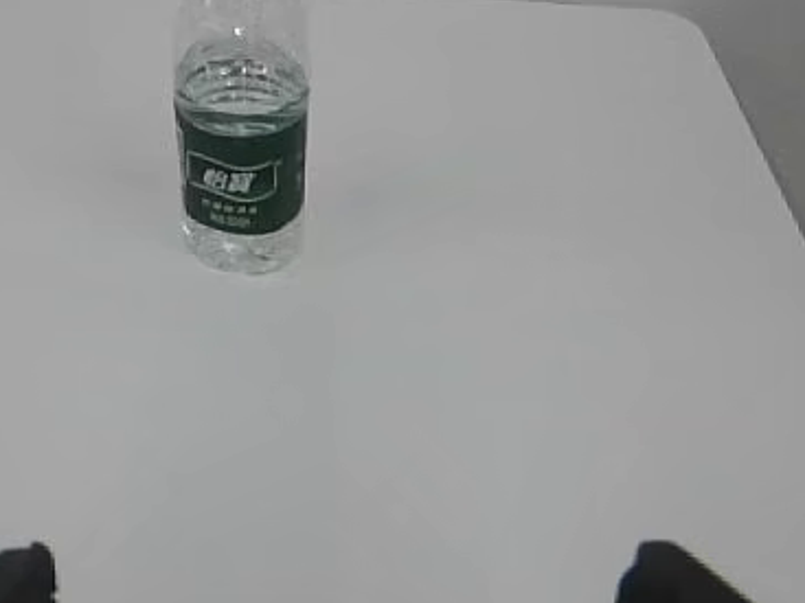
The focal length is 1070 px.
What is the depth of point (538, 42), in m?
0.700
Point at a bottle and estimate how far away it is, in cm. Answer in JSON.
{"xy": [240, 27], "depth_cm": 44.3}
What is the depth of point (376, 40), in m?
0.681
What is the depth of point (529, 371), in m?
0.497
